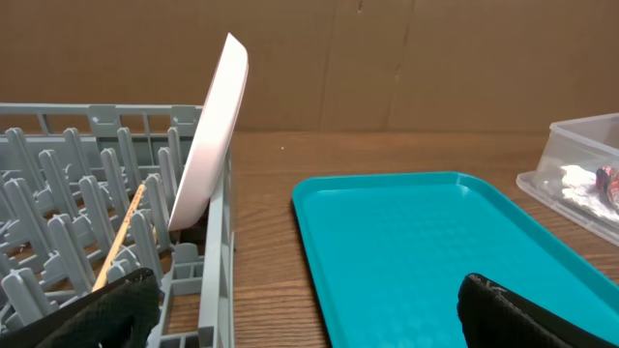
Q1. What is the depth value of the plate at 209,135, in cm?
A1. 21.2

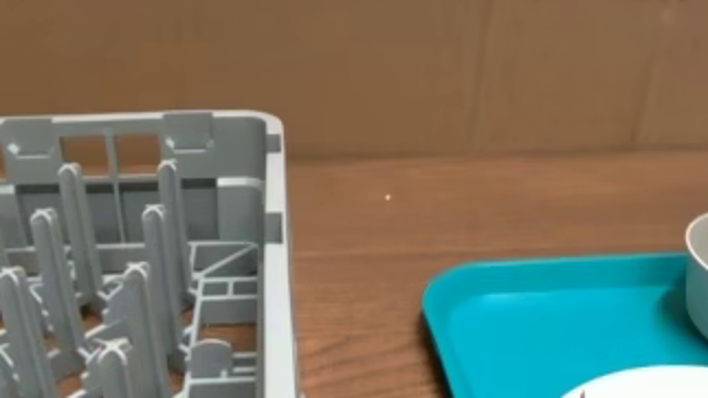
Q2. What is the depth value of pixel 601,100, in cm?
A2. 63.4

